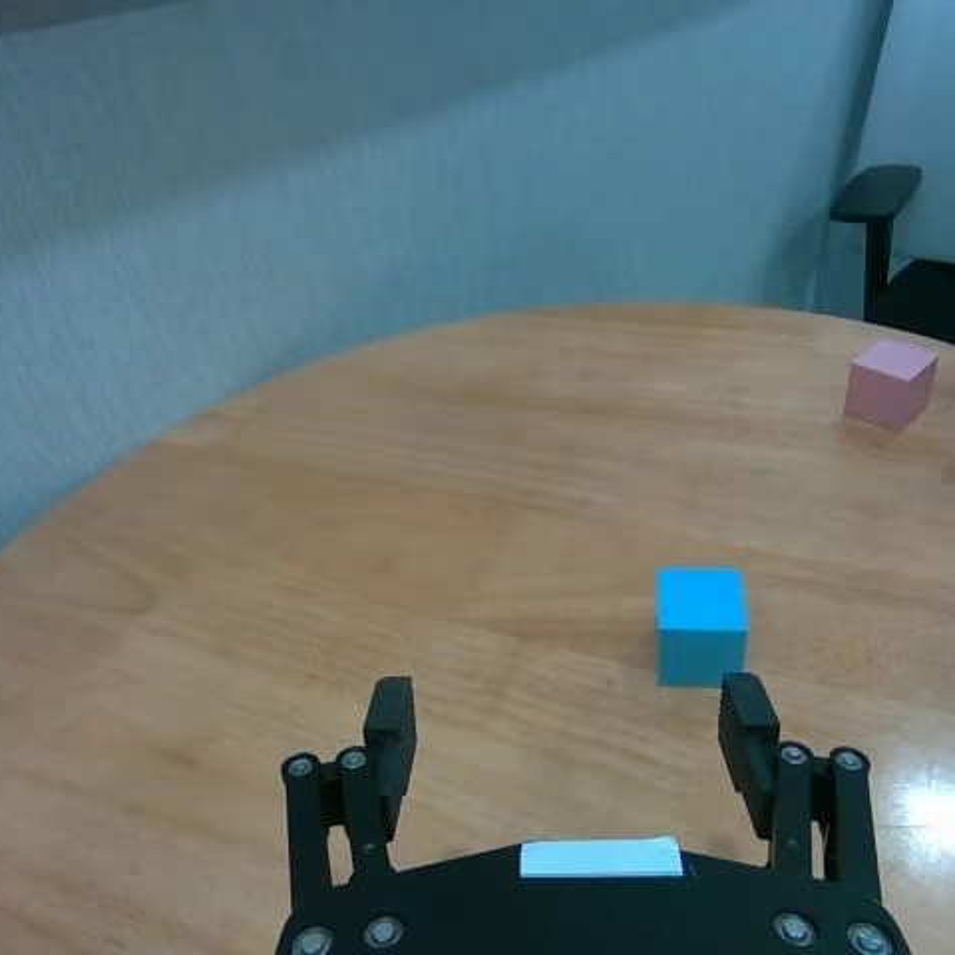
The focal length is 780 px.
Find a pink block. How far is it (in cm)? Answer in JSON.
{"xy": [892, 377], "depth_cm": 37.5}
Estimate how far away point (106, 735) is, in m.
0.29
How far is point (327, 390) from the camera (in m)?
0.48
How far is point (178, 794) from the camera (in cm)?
26.9
